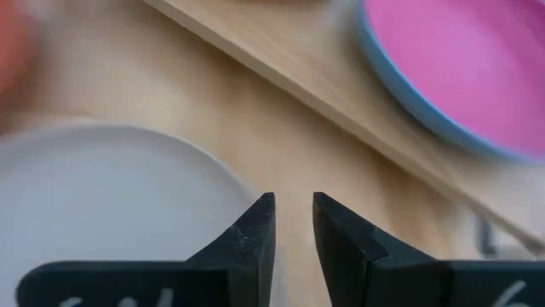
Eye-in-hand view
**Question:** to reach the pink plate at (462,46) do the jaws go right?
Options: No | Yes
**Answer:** Yes

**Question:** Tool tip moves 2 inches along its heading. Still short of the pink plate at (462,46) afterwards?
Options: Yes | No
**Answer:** Yes

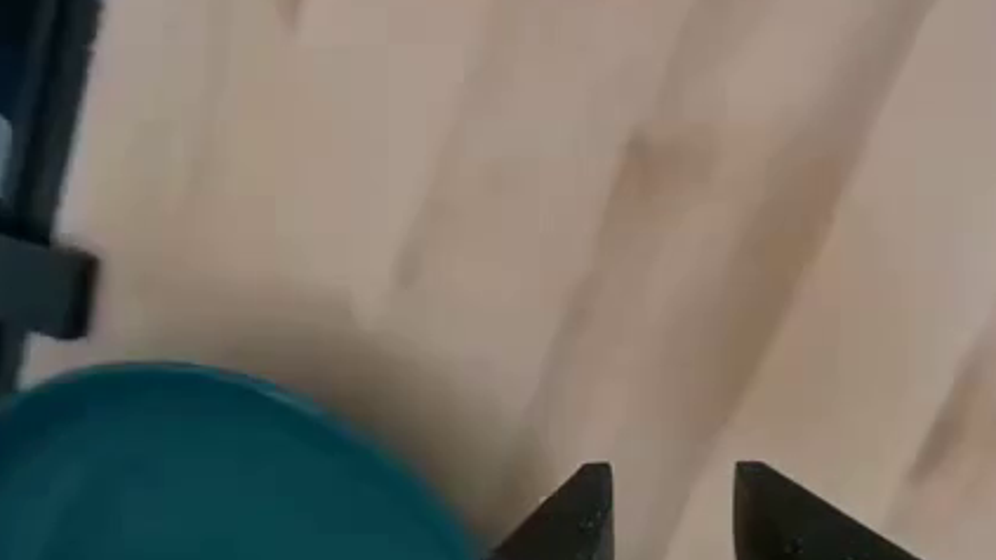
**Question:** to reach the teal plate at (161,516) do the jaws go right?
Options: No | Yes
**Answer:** No

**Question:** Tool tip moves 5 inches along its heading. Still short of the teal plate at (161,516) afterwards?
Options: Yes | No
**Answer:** No

